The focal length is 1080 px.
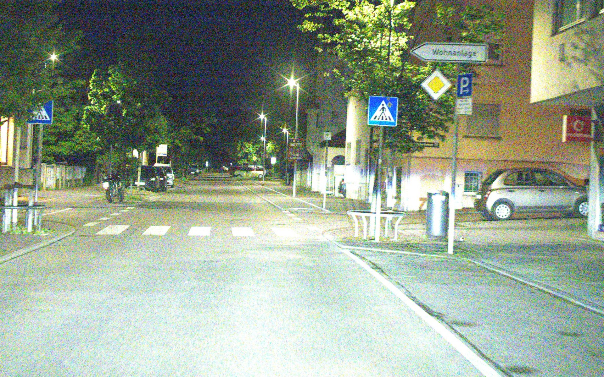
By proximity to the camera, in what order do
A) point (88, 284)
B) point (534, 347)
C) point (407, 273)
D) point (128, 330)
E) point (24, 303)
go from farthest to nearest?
point (407, 273), point (88, 284), point (24, 303), point (128, 330), point (534, 347)

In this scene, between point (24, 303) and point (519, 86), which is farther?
point (519, 86)

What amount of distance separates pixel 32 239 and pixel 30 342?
1167 cm

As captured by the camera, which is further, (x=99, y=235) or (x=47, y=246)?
(x=99, y=235)

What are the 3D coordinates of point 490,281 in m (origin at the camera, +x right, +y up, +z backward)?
(2.70, -1.36, -15.27)

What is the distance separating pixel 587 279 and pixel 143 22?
34.0m

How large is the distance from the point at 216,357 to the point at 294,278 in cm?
642

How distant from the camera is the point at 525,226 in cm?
2819

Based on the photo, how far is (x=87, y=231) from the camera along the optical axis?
80.1 feet

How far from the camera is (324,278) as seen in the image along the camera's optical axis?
15.3 meters

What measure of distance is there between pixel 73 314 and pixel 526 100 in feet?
99.7

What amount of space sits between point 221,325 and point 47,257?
305 inches

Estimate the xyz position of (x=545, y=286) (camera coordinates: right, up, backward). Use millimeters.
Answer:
(3275, -1350, -14413)

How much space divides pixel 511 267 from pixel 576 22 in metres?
7.70

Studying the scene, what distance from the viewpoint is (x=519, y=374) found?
26.7 feet

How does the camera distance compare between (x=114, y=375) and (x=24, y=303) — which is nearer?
(x=114, y=375)

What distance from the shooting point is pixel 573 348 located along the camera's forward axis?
31.0 ft

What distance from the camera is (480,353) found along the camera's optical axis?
29.7 ft

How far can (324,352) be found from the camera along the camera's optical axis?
902cm

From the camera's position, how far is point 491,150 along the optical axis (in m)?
39.1

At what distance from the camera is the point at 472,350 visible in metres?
9.19

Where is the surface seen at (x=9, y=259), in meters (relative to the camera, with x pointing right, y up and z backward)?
(-4.46, -1.14, -16.53)

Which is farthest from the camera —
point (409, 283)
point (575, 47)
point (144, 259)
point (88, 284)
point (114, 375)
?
point (575, 47)
